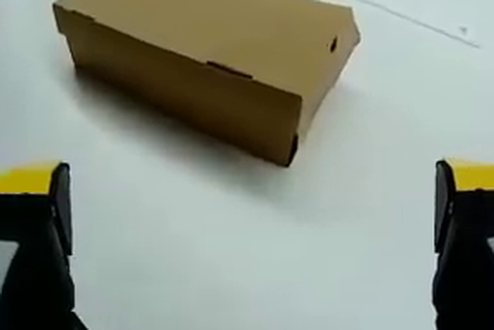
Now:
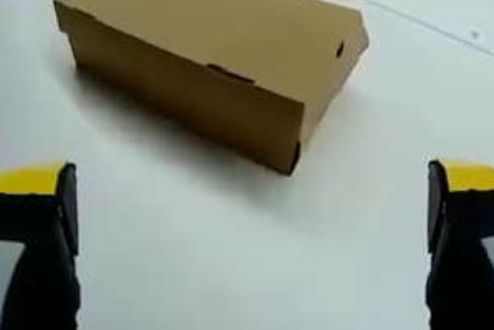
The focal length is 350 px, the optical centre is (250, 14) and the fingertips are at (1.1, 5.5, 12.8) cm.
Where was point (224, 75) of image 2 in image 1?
[223, 71]
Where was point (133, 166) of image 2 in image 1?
[134, 163]
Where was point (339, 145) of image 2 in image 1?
[333, 139]
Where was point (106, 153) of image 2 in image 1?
[108, 151]
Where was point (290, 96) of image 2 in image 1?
[288, 89]
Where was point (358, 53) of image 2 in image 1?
[351, 49]
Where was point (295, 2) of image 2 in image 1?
[288, 1]
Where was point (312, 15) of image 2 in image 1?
[304, 13]
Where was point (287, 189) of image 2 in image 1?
[286, 182]
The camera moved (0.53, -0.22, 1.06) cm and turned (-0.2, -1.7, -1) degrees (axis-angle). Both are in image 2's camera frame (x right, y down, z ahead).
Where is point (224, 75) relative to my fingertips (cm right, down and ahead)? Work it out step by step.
Same point in image 1: (223, 71)
Lens distortion: small
Corrected for the turn = (223, 71) rotated by (0.2, 1.7, 1) degrees = (232, 69)
Disparity in x = 232 − 224 = 8 px, too small to triangulate
Depth by eye ≈ 25.3 cm
Right of the camera = (x − centre x) × depth ÷ focal length = (224 − 250) × 25.3 ÷ 350 = -1.9 cm
Down from the camera = (y − centre y) × depth ÷ focal length = (75 − 14) × 25.3 ÷ 350 = 4.4 cm
From the fingertips = (right, down, depth) − fingertips = (-1.9, 4.4, 25.3) − (1.1, 5.5, 12.8) = (-3.0, -1.1, 12.5) cm
If I closed now, would that point be between the fingertips? no
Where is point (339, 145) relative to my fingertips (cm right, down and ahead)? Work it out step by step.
Same point in image 1: (333, 139)
Lens distortion: too large to triangulate
Depth by eye ≈ 30.8 cm
Right of the camera ≈ 8.4 cm
Down from the camera ≈ 12.4 cm
From the fingertips = (right, down, depth) − fingertips = (8.4, 12.4, 30.8) − (1.1, 5.5, 12.8) = (7.3, 6.9, 18.0) cm
If I closed now, would that point be between the fingertips? no
